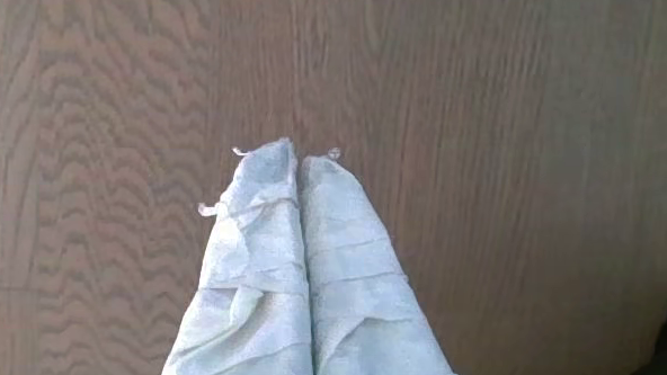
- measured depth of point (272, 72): 58.7 cm
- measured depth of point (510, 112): 61.3 cm
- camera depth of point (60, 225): 58.1 cm
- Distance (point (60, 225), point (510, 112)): 37.7 cm
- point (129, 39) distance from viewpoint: 57.1 cm
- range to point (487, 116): 61.1 cm
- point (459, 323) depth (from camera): 62.9 cm
